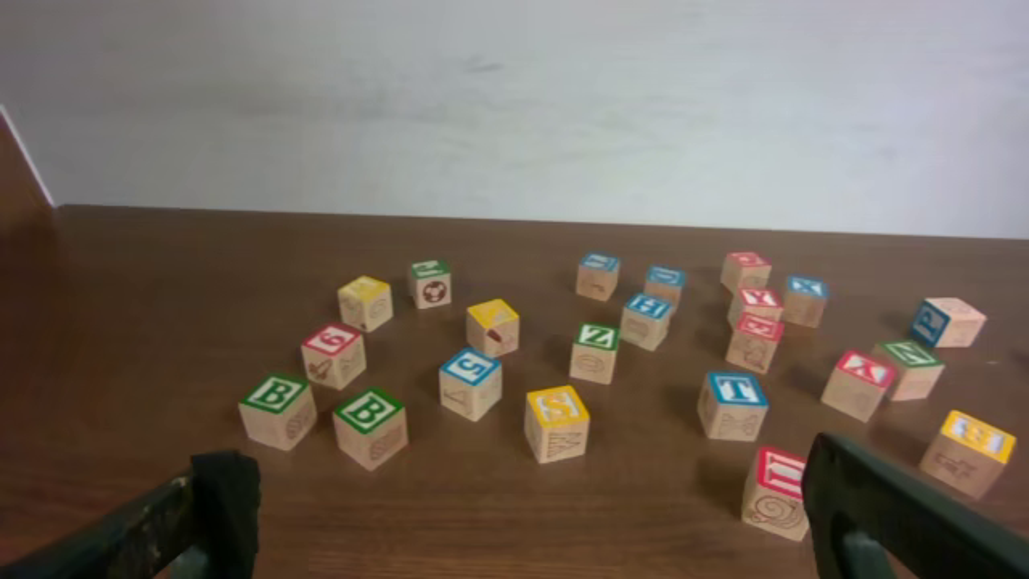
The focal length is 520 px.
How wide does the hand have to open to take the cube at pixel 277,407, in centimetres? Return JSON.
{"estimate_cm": 4.6}
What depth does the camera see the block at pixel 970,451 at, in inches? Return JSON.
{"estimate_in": 11.6}
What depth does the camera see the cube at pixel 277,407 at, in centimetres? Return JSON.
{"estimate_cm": 30.3}
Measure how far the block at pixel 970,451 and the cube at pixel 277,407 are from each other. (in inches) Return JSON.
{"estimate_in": 15.7}
